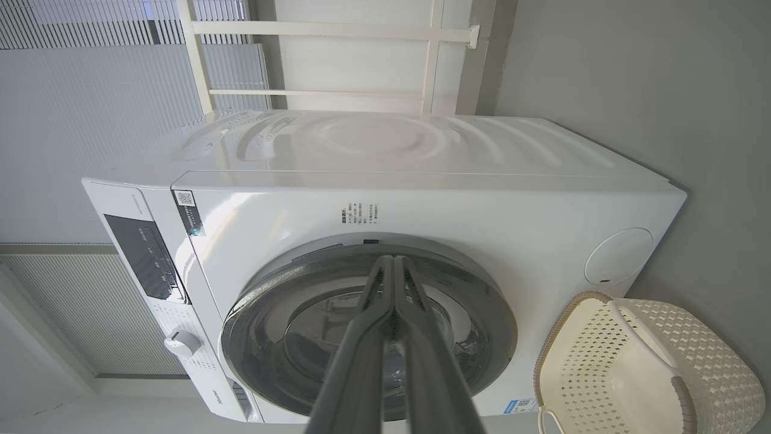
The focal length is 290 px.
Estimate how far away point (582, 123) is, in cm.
59.1
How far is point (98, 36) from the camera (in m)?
0.906
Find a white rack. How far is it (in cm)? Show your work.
Location: (432, 34)
Opposite edges: (189, 56), (437, 56)
Apparent size = 437 - 189 = 248 px
Real size: about 80.1 cm
Distance = focal length * real size / apparent size = 290 * 80.1 / 248 = 93.7 cm
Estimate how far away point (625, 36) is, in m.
0.478
